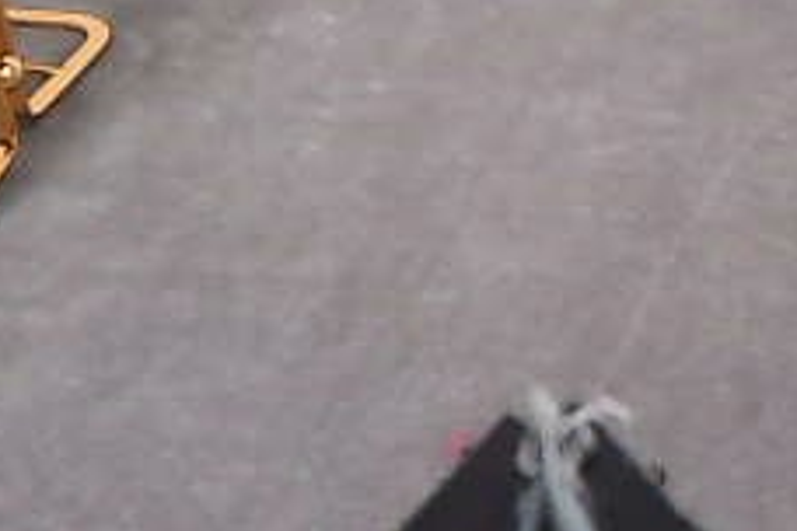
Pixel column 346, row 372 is 0.000 m above the table.
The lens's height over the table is 0.215 m.
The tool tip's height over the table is 0.119 m.
